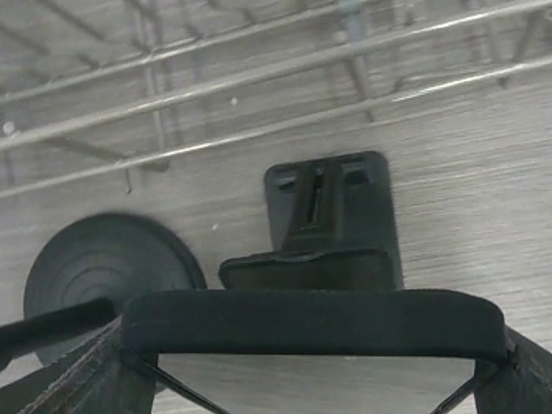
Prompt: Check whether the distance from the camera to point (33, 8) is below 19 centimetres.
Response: no

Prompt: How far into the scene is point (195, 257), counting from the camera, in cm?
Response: 36.0 centimetres

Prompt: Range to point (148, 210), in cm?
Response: 36.7 centimetres

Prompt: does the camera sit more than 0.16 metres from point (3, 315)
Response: yes

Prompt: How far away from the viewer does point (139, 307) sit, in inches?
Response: 4.3 inches

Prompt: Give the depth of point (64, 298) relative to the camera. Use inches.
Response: 14.1 inches

